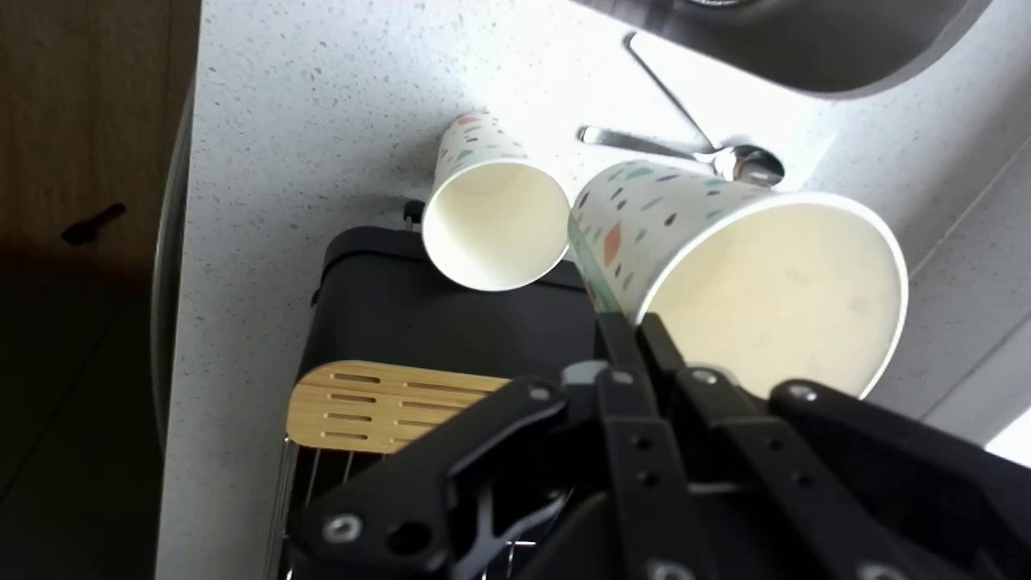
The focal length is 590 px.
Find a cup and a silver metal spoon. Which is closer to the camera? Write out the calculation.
Cup: at (763, 271), depth: about 21.5 cm
Silver metal spoon: at (746, 163), depth: about 44.1 cm
Comparison: 21.5 < 44.1
Closer to the camera: cup
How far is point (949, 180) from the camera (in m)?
0.511
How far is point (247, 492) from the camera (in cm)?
61.4
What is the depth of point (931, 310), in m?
0.557
